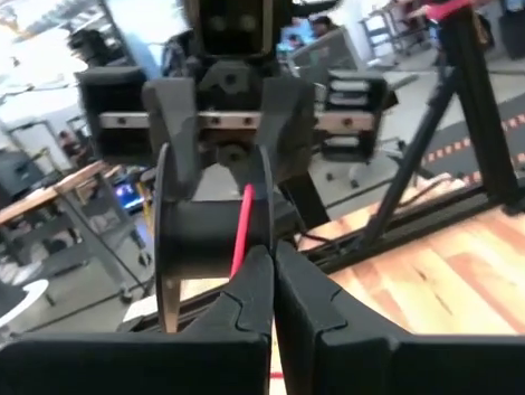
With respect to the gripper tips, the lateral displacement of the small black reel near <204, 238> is 2.2 cm to the left.
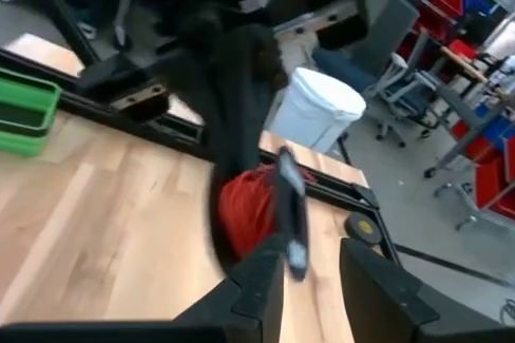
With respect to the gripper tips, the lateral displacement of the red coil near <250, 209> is 2.5 cm to the left.
